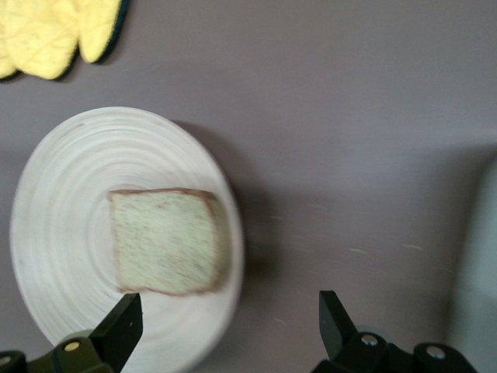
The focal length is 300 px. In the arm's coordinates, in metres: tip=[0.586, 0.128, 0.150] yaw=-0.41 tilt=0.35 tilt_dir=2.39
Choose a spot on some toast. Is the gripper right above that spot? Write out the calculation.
Toast: pixel (165, 242)
Spot straight below the gripper: (286, 245)
Gap right in the image ≈ -0.126 m
Gap up in the image ≈ 0.001 m
Image right, in the arm's axes = (cos(yaw), sin(yaw)) = (cos(-0.41), sin(-0.41)) = (0.917, -0.399)
Image up, in the arm's axes = (-sin(yaw), cos(yaw)) = (0.399, 0.917)
Move = gap right * image right + gap up * image up = -0.126 * (0.917, -0.399) + 0.001 * (0.399, 0.917) = (-0.115, 0.051) m
Target = tip + move = (0.586, 0.128) + (-0.115, 0.051) = (0.471, 0.179) m
Distance to move = sqrt((-0.115)^2 + 0.051^2) = 0.126 m
Lined up (within 0.02 m)? 0.126 >= 0.02, so no
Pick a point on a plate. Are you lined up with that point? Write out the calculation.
Plate: pixel (62, 202)
Spot straight below the gripper: (286, 245)
Gap right in the image ≈ -0.280 m
Gap up in the image ≈ 0.043 m
Image right, in the arm's axes = (cos(yaw), sin(yaw)) = (cos(-0.41), sin(-0.41)) = (0.917, -0.399)
Image up, in the arm's axes = (-sin(yaw), cos(yaw)) = (0.399, 0.917)
Move = gap right * image right + gap up * image up = -0.280 * (0.917, -0.399) + 0.043 * (0.399, 0.917) = (-0.240, 0.151) m
Target = tip + move = (0.586, 0.128) + (-0.240, 0.151) = (0.346, 0.279) m
Distance to move = sqrt((-0.240)^2 + 0.151^2) = 0.284 m
Lined up (within 0.02 m)? 0.284 >= 0.02, so no
